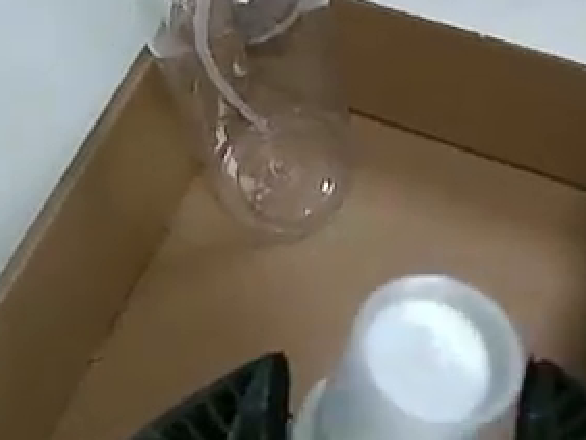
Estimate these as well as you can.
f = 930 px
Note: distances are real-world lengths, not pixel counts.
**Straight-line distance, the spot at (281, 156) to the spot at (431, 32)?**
4.9 cm

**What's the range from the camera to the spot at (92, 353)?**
25.9 cm

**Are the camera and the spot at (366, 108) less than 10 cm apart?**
no

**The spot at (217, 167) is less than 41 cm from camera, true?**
yes

